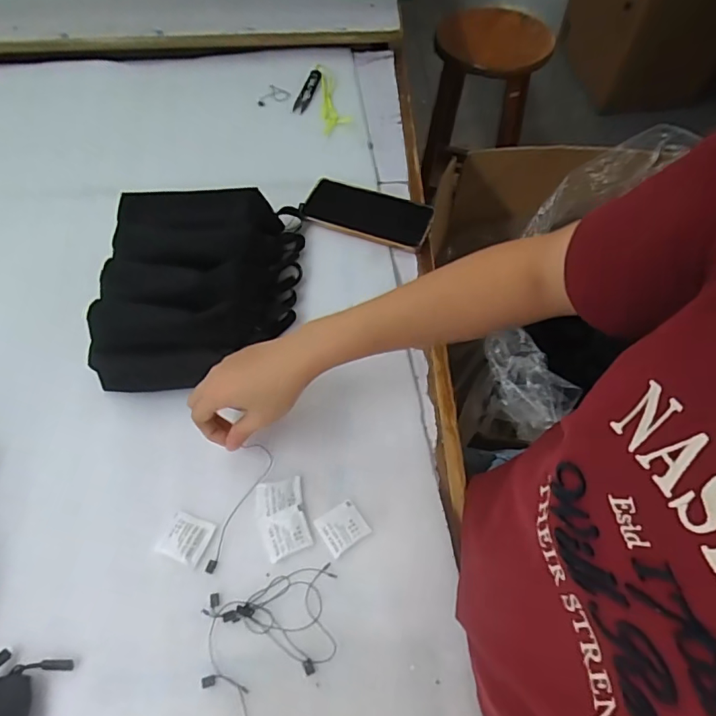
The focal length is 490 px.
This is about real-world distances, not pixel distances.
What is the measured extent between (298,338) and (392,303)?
0.086 meters

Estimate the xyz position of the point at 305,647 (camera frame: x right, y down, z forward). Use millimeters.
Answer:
(-42, 233, 398)

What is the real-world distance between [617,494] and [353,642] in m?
0.278

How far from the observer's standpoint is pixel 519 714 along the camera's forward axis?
28.7cm

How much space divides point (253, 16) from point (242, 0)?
35 millimetres

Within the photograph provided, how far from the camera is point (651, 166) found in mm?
1002

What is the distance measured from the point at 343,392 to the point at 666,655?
35.7cm

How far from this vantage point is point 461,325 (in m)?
0.417

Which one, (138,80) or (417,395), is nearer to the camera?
(417,395)

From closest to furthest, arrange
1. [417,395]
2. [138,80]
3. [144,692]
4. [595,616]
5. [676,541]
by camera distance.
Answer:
[676,541] → [595,616] → [144,692] → [417,395] → [138,80]

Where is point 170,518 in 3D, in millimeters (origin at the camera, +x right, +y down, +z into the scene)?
(-172, 147, 454)

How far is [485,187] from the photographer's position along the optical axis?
3.370 feet

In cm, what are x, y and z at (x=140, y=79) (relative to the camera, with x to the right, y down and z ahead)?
(-33.0, -42.2, 75.1)

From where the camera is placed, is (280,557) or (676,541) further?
(280,557)

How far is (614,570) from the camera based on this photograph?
0.214m

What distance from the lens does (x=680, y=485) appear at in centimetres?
19.2

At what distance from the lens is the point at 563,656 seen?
25.7 centimetres

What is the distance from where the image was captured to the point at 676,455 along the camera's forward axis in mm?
195

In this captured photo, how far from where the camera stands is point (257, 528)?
44.9cm

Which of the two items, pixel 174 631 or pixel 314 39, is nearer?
pixel 174 631

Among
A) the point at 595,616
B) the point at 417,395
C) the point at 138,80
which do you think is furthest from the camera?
the point at 138,80

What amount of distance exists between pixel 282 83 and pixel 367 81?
14.3cm

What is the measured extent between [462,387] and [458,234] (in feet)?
1.470
